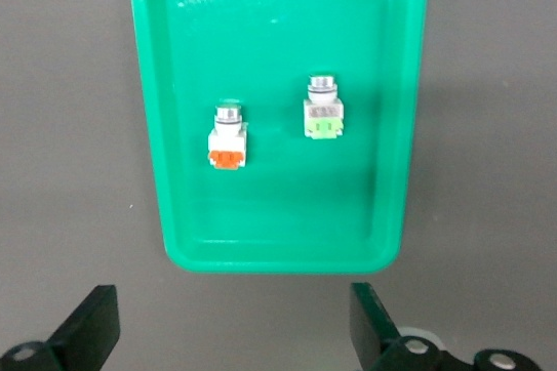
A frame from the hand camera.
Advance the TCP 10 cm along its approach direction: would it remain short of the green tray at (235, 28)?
Yep
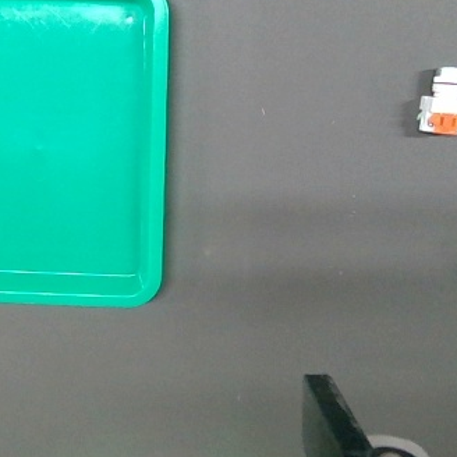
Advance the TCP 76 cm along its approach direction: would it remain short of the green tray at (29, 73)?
Nope
